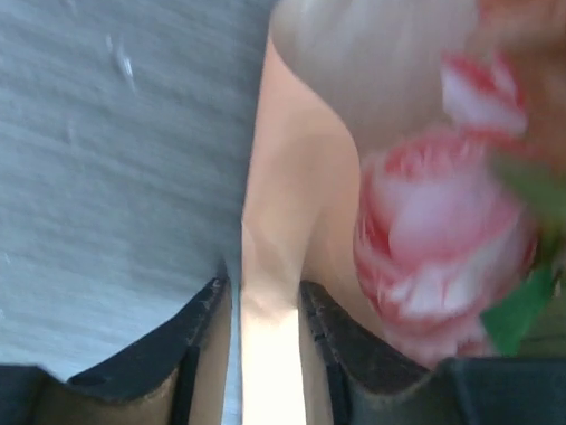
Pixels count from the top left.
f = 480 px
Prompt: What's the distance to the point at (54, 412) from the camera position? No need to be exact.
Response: It's about 36 millimetres away.

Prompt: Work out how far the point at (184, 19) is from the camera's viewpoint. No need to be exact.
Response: 113 millimetres or so.

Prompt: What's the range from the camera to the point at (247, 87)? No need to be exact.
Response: Somewhere near 122 millimetres.

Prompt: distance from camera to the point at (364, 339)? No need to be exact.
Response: Approximately 94 millimetres.

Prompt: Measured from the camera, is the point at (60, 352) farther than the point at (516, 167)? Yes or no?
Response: Yes

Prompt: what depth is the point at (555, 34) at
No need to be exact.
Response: Maybe 107 millimetres.

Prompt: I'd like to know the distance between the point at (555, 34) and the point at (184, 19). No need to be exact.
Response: My estimate is 83 millimetres.

